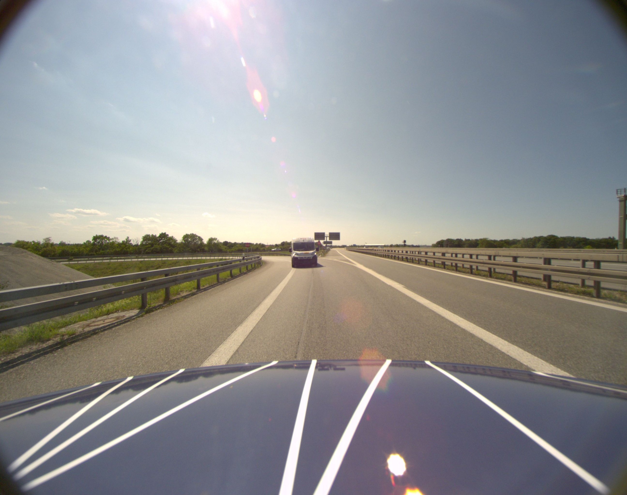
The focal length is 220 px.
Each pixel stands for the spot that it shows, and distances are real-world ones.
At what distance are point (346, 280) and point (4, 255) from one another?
2094 inches

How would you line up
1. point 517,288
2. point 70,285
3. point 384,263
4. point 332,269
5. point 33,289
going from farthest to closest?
point 70,285 > point 33,289 > point 384,263 > point 332,269 > point 517,288

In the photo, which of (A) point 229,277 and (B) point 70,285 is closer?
(A) point 229,277

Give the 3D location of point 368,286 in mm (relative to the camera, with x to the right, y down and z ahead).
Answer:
(2185, 1478, 8902)

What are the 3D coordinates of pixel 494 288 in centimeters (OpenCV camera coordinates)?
(646, 138, 789)

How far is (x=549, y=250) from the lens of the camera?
81.5ft

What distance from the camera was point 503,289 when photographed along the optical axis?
25.2 feet

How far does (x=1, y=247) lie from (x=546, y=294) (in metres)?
65.7

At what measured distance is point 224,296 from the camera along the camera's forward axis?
789 centimetres

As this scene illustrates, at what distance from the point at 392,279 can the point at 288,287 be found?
5.03 m

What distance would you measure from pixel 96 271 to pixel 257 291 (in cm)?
7640

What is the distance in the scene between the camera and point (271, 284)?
32.8 ft

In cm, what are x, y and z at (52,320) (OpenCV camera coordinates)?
(-449, 120, 378)

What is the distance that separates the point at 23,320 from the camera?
11.0ft

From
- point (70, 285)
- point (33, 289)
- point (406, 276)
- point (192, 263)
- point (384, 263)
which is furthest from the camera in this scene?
point (192, 263)

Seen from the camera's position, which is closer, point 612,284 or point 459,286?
point 612,284

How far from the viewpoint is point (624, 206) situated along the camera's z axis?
32731mm

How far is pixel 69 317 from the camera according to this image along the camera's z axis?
3.99 metres

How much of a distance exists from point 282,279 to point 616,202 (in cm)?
5321

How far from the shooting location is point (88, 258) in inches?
2947

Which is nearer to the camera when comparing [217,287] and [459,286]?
[459,286]

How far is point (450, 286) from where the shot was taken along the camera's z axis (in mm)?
8520

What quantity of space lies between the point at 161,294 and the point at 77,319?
3020 millimetres
